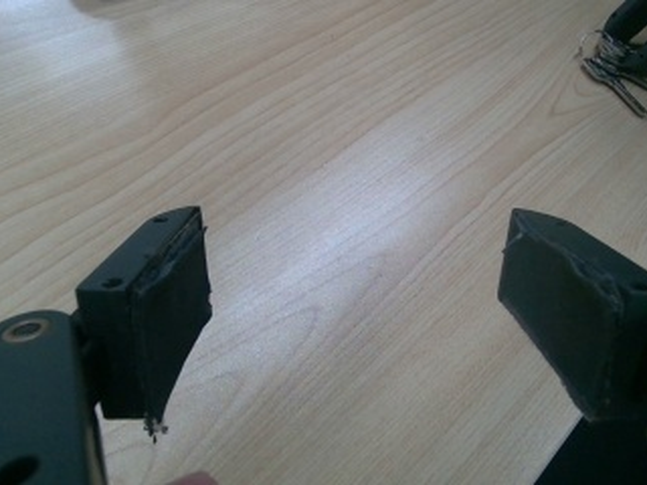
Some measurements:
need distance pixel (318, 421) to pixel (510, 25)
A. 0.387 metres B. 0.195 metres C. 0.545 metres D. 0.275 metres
D
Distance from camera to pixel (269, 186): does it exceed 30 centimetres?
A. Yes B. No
B
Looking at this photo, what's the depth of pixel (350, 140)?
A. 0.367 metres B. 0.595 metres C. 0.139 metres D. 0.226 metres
D
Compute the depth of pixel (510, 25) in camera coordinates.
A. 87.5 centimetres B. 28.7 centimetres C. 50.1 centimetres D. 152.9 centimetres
B
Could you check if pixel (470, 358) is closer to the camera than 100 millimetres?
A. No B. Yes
A
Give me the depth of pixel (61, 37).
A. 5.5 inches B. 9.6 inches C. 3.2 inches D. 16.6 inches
B
